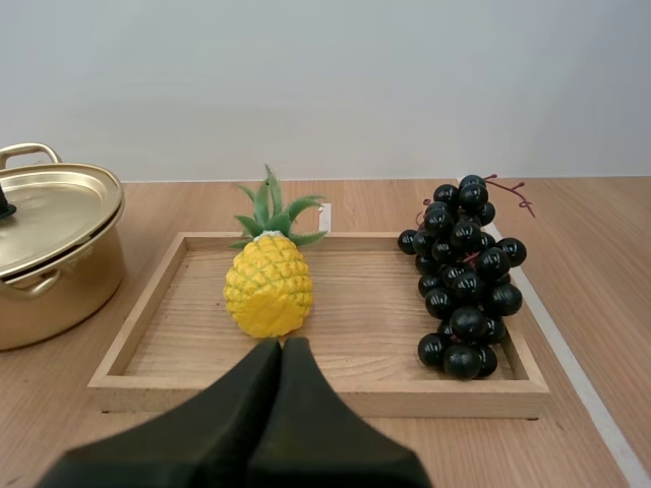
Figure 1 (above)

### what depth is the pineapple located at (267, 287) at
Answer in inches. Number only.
9.3

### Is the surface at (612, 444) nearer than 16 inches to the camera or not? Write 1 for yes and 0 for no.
1

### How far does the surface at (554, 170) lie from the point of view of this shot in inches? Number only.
18.6

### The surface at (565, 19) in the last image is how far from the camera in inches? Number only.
14.8

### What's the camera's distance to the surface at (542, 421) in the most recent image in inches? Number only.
8.9

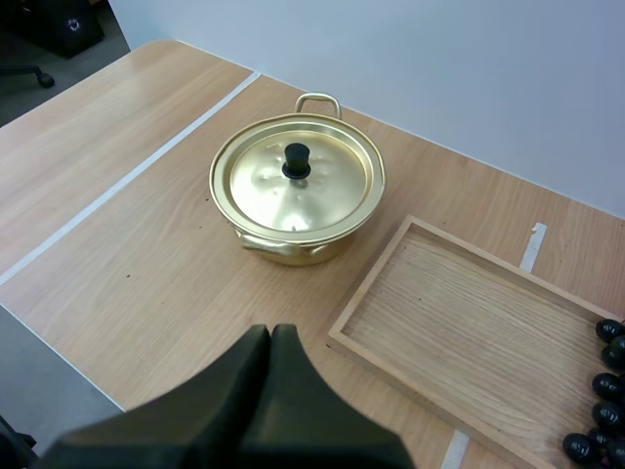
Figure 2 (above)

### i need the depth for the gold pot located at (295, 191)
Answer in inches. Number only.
13.8

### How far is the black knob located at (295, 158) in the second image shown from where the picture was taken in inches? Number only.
13.5

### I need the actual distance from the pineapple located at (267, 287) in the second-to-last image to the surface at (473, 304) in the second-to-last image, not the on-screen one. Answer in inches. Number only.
5.1

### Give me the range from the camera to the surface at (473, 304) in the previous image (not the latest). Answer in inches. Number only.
9.8

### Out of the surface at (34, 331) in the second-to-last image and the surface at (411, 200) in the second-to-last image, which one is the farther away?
surface at (411, 200) in the second-to-last image

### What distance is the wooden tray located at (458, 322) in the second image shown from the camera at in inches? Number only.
13.7

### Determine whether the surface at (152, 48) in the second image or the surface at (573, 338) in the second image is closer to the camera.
surface at (573, 338) in the second image

